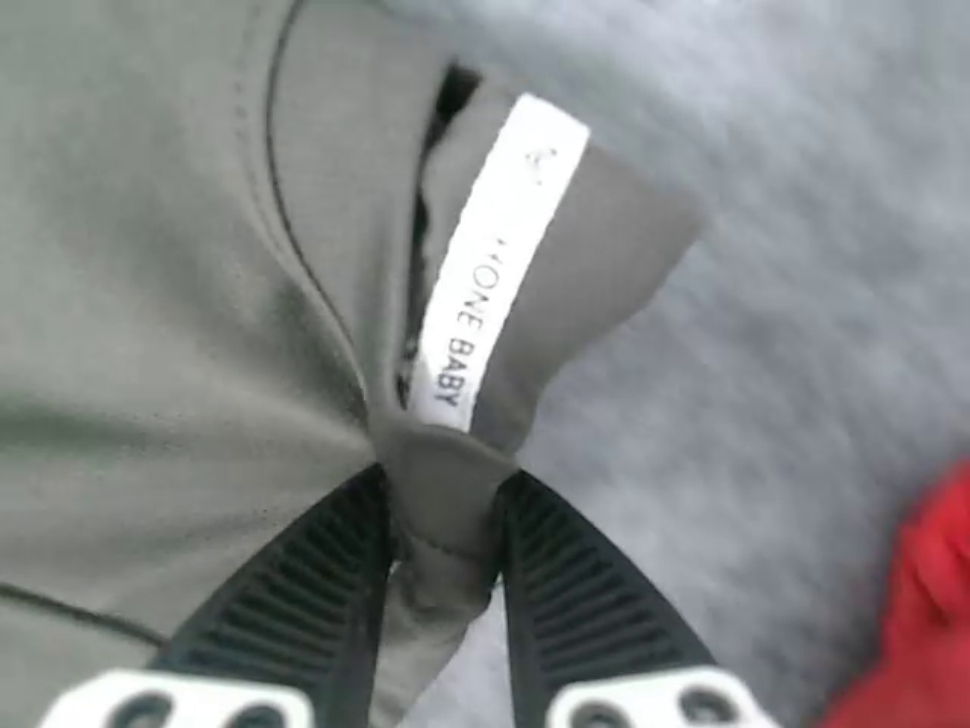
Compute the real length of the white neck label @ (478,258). Looks like 0.054 m.
